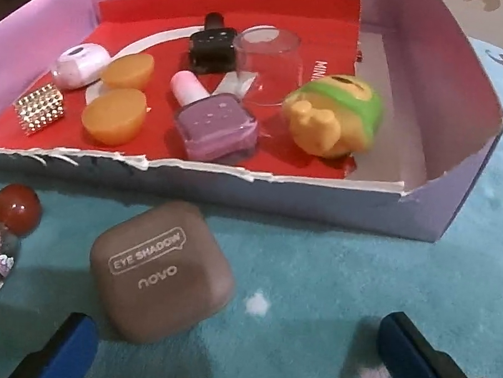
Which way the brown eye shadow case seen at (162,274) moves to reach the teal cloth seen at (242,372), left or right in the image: right.
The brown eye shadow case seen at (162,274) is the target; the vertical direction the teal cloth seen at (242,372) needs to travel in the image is up.
